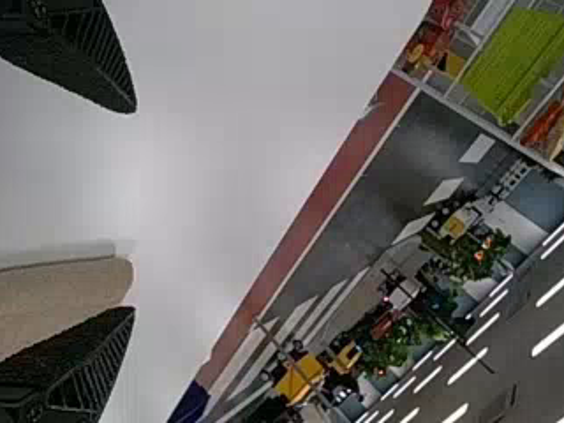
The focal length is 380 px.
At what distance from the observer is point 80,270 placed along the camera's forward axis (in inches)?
15.33

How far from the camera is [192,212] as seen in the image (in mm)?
462

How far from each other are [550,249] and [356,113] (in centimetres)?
1024.1

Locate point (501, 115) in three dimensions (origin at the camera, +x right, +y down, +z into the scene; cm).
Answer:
(75.1, -32.9, 128.4)

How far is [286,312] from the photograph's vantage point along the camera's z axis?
15.379 feet

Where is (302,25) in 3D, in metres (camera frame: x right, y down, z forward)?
(0.020, -0.185, 0.378)

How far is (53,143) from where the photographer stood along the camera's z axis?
0.283 m

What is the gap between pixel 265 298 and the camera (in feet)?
12.653

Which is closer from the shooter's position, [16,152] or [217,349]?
[16,152]

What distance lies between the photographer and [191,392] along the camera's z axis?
7.885 feet

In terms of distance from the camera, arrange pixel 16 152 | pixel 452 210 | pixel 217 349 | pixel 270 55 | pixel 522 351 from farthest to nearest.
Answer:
pixel 452 210
pixel 522 351
pixel 217 349
pixel 270 55
pixel 16 152

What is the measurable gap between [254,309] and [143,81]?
3.719 meters

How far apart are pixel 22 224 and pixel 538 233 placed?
10.719m

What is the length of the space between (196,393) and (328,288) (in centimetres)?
319.8

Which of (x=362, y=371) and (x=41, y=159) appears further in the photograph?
(x=362, y=371)

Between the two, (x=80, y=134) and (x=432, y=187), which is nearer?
(x=80, y=134)

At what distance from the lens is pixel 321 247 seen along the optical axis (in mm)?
3926

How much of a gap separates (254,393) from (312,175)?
6997 mm

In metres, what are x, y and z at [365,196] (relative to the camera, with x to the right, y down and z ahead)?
(0.844, -0.151, 3.830)

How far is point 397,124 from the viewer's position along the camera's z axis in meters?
3.180

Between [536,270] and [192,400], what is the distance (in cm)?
908.6

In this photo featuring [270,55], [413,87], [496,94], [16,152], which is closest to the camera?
[16,152]

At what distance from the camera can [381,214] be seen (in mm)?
4717
